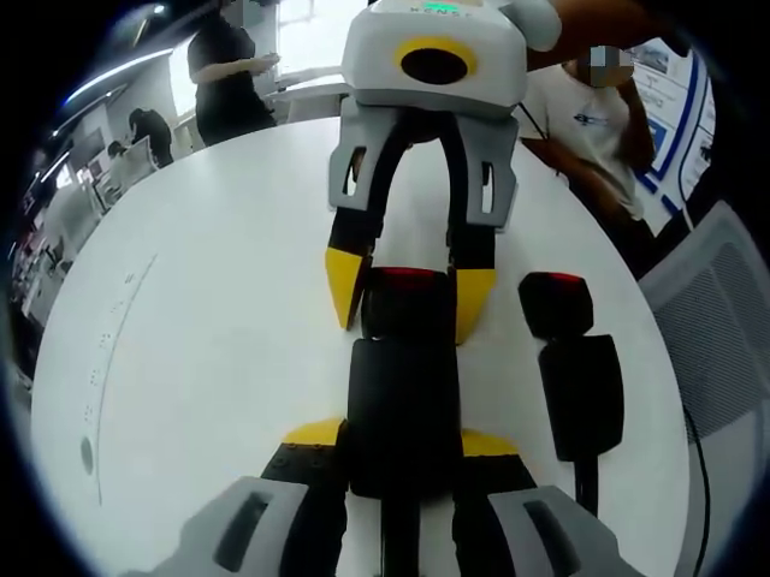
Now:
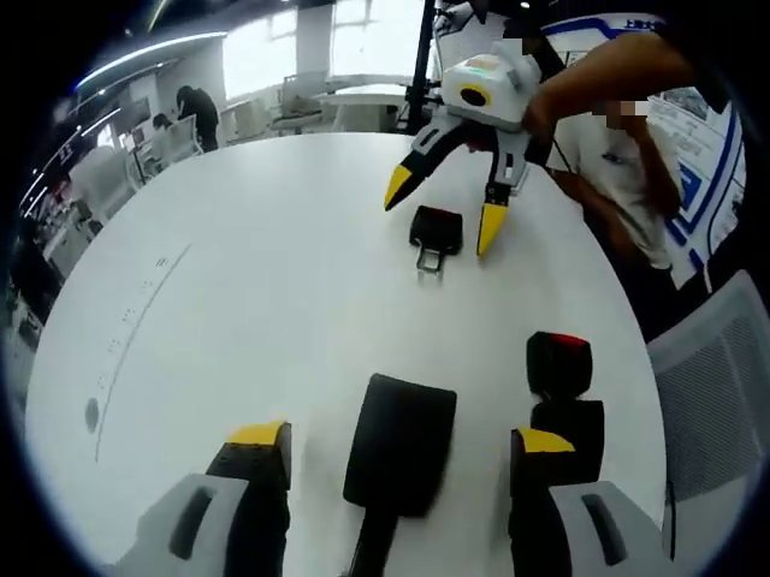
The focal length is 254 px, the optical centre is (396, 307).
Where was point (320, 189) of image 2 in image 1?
[279, 176]
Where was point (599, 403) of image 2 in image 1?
[608, 337]
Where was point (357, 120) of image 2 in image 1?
[311, 113]
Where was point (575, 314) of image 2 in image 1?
[561, 257]
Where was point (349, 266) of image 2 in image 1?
[317, 241]
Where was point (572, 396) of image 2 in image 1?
[579, 333]
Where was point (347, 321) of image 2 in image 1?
[322, 295]
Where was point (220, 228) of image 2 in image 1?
[183, 233]
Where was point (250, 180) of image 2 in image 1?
[208, 183]
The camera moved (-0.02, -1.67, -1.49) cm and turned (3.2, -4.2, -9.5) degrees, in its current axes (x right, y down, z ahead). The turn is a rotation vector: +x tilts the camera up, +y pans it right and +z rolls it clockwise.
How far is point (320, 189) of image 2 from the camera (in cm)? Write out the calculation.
Match in image 1: (279, 176)
Lens distortion: too large to triangulate
Depth by eye ≈ 31.1 cm
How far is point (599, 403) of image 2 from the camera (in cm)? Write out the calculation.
Match in image 1: (608, 337)
Lens distortion: too large to triangulate
Depth by eye ≈ 12.3 cm
